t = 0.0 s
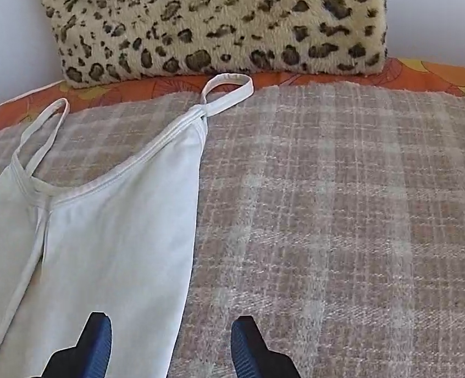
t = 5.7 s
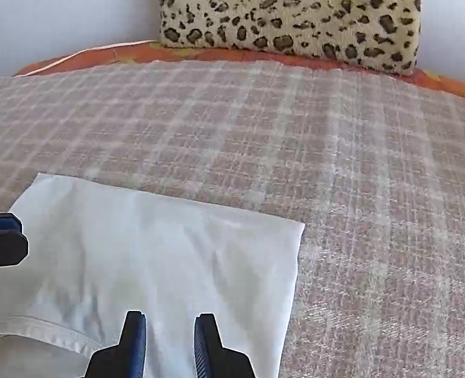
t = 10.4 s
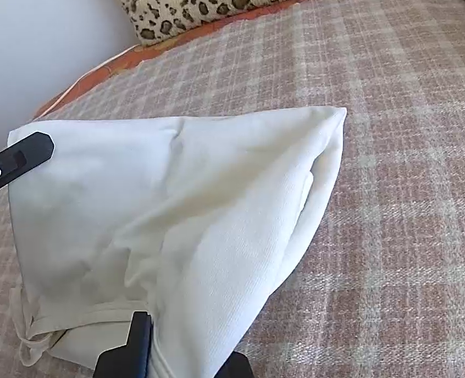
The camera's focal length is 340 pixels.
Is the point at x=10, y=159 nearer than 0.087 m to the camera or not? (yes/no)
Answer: No
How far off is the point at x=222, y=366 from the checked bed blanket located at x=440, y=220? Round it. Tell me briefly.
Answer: Best guess: 0.16 m.
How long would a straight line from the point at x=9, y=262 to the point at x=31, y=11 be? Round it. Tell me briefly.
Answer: roughly 0.51 m
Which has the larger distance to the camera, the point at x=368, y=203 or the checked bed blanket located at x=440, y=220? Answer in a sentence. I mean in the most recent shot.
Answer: The farther one is the point at x=368, y=203.
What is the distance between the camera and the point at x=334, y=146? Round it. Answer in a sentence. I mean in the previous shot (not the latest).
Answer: The camera is 0.31 m from the point at x=334, y=146.
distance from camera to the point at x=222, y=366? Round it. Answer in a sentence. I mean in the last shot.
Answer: I'd say 0.09 m.
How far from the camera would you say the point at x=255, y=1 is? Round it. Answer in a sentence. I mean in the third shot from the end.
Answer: It's roughly 0.27 m from the lens.
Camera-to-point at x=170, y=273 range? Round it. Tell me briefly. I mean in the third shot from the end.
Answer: Depth: 0.20 m.
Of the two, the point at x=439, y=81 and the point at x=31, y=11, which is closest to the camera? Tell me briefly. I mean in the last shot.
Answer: Going with the point at x=439, y=81.
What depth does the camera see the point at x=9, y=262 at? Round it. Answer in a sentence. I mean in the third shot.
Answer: I'd estimate 0.36 m.
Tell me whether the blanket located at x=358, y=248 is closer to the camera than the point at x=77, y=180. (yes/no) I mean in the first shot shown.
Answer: Yes
